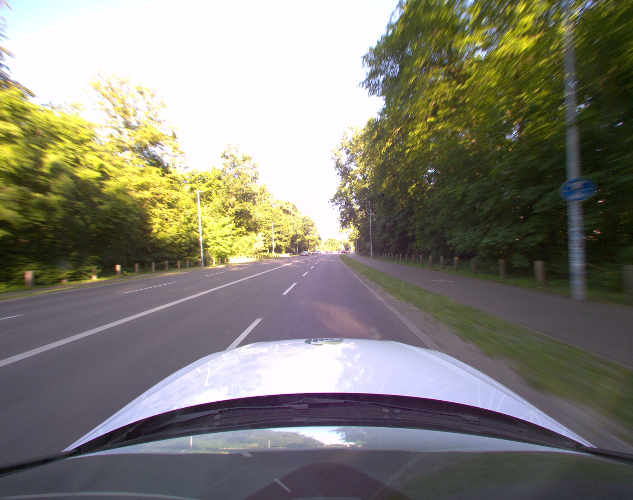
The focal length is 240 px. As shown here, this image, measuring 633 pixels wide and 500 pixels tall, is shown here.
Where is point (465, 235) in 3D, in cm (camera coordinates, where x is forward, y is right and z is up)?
(1027, 625, 56)

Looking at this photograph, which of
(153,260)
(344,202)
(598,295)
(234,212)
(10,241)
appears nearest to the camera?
(598,295)

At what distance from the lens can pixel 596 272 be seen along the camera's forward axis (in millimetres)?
6973

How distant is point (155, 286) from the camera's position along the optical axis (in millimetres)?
10964

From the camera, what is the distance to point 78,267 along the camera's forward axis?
14491mm

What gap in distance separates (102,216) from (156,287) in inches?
248

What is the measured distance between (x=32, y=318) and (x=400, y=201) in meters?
27.5

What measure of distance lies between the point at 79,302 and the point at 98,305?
1.09 meters

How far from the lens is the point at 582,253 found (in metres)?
8.92

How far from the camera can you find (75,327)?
15.9ft

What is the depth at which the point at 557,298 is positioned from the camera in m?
6.42

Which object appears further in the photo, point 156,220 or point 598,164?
point 156,220

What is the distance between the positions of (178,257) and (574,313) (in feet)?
92.6

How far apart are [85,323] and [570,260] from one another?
13.8 metres

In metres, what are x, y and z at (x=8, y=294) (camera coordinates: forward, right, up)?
(10.12, -13.34, -1.95)

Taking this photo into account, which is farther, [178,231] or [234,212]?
[234,212]

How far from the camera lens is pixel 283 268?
2129 cm

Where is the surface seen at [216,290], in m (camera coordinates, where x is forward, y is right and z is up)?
(9.55, -4.21, -1.65)

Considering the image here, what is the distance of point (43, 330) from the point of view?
4674 mm

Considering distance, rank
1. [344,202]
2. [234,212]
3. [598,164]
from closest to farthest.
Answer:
[598,164], [234,212], [344,202]

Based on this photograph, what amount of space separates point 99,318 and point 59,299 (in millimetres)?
4476

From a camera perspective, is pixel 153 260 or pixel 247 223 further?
pixel 247 223

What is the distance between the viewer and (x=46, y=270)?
13.2 meters
